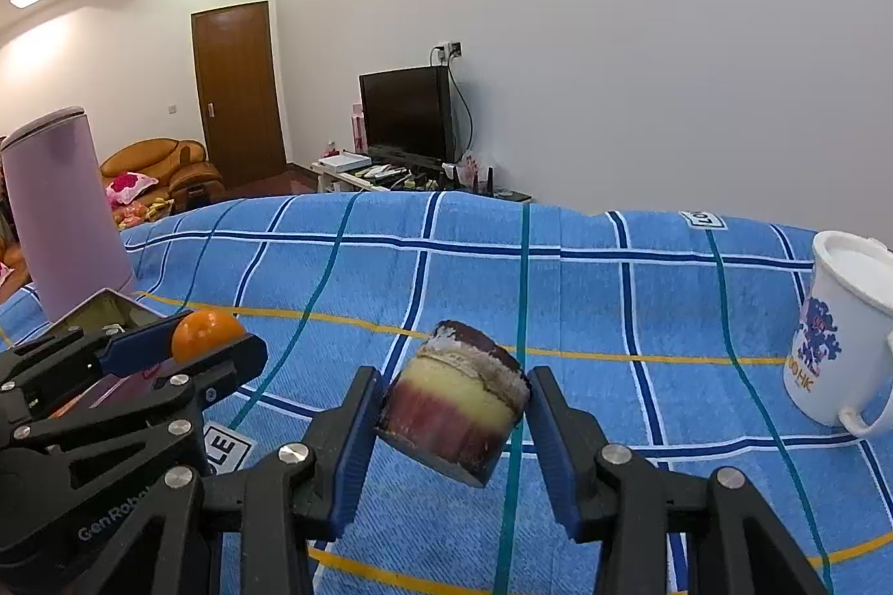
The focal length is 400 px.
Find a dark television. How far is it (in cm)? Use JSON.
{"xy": [408, 118], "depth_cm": 184.3}
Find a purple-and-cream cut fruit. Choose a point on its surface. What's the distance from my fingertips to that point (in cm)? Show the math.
Where the fingertips would meet: pixel (455, 384), depth ≈ 12.9 cm
Purple-and-cream cut fruit: pixel (455, 402), depth ≈ 9.5 cm
Forward = object depth - fingertip depth = 9.5 - 12.9 = -3.4 cm
Right of the fingertips ≈ 0.0 cm
Down from the fingertips ≈ -0.5 cm
Total distance = √(forward² + right² + down²) = √((-3.4)² + 0.0² + (-0.5)²) = 3.4 cm
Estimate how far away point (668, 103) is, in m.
0.992
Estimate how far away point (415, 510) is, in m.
0.156
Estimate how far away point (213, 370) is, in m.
0.123
